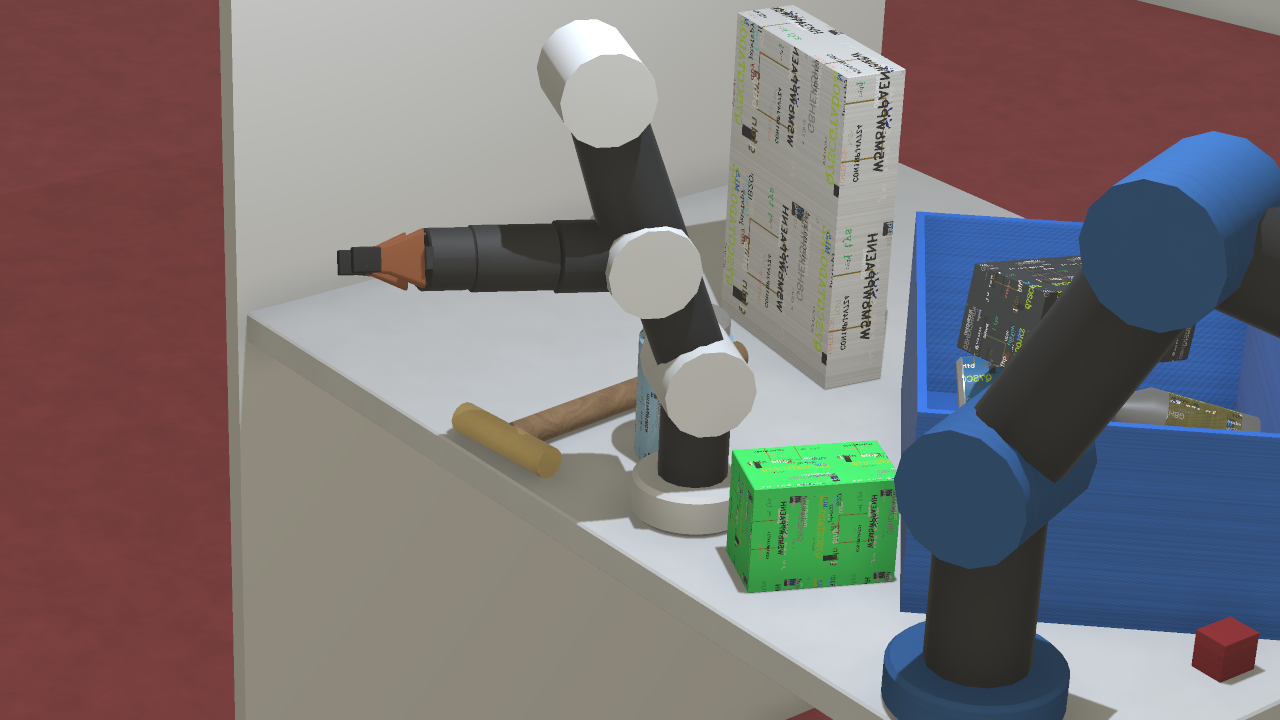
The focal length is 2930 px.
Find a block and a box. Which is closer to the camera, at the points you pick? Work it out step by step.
Block: pixel (1225, 649), depth ≈ 215.3 cm
Box: pixel (811, 193), depth ≈ 255.7 cm
Comparison: 215.3 < 255.7
Closer: block
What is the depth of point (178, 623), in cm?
355.3
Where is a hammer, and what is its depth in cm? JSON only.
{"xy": [546, 424], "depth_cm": 246.5}
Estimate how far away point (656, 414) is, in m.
2.41
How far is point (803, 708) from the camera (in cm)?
342.2
